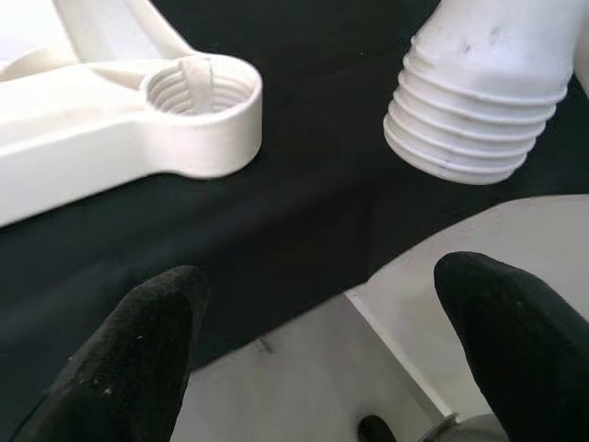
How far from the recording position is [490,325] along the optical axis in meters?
0.078

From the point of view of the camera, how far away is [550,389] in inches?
2.47

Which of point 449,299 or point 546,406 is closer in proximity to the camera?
point 546,406

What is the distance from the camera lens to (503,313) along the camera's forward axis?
74mm

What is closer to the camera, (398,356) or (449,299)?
(449,299)

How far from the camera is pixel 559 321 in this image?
0.066 metres

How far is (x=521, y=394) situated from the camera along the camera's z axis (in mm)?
70

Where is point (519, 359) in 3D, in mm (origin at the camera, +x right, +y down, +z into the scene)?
(40, 25, 69)

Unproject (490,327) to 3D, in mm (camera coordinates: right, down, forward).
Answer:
(40, 22, 78)

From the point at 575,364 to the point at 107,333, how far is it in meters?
0.079

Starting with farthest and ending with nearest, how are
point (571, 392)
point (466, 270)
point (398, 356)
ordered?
1. point (398, 356)
2. point (466, 270)
3. point (571, 392)

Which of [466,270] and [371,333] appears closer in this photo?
[466,270]

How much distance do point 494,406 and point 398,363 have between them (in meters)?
0.849

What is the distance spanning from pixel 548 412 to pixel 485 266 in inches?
1.22

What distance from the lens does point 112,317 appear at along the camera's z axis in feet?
0.236

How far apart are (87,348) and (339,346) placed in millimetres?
861

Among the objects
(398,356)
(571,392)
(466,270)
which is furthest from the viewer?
(398,356)

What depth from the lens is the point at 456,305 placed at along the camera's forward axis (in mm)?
92

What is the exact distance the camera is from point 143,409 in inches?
2.55

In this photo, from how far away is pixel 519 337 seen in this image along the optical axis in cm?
7.0

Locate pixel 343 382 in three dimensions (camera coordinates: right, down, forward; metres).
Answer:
(0.098, 0.356, 0.834)
